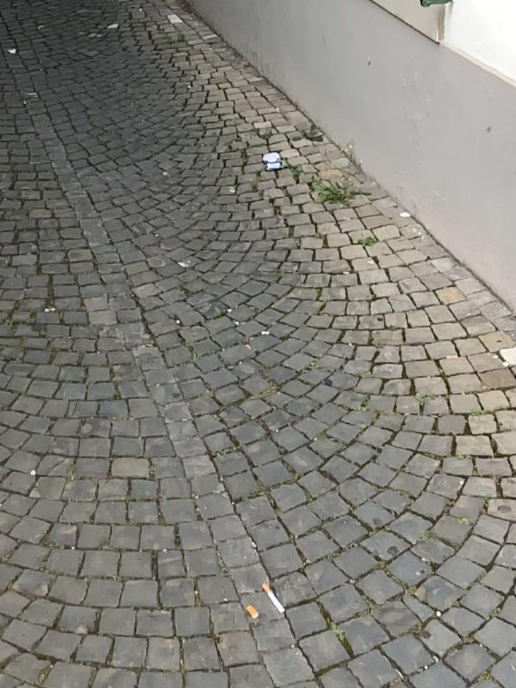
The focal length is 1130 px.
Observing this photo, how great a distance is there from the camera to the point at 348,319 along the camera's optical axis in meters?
3.32

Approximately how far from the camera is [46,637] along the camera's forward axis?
7.46 ft

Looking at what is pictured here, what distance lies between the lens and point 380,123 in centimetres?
396

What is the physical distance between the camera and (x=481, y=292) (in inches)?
134

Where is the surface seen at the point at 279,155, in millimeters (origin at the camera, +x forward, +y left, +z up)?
(4365, -86, 735)

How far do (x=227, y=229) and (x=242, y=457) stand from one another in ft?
4.17

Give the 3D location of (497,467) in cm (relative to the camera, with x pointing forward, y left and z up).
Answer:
(270, -56, -29)

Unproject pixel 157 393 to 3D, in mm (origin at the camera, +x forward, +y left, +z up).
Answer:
(3056, 269, -132)

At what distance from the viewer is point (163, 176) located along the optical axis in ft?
14.1

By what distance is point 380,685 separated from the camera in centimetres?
220

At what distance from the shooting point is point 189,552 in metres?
2.52

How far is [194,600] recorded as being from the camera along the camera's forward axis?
2.39 m

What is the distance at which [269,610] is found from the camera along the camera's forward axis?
237 cm
